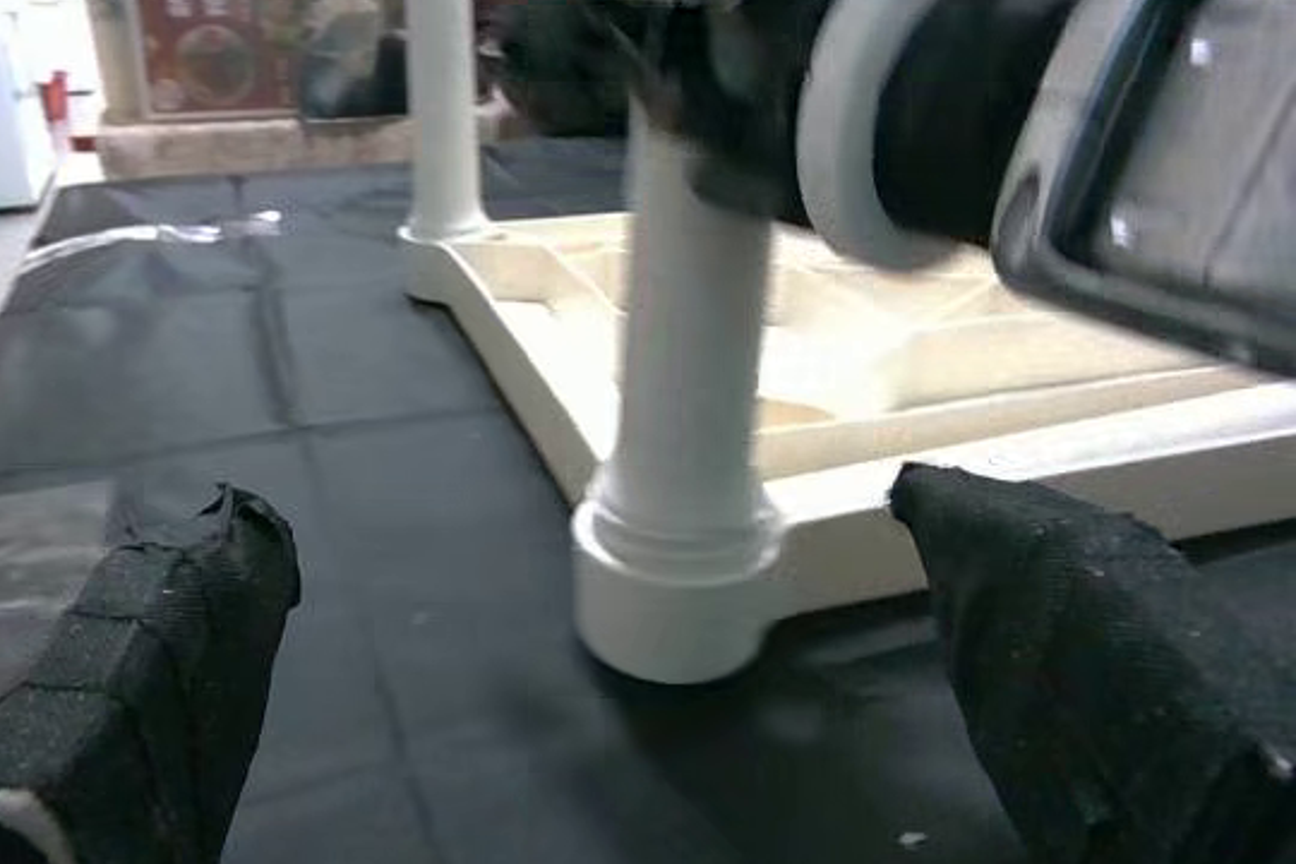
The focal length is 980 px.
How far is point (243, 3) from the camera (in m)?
1.14
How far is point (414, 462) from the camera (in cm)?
37.2
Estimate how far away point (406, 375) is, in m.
0.45
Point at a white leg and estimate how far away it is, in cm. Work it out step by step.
Location: (440, 6)
Edges: (409, 48), (474, 48)
Size in pixels = 474 - 409 = 65 px
True size ~ 3.2 cm
Distance from the camera = focal length * true size / size in pixels = 980 * 3.2 / 65 = 48.2 cm
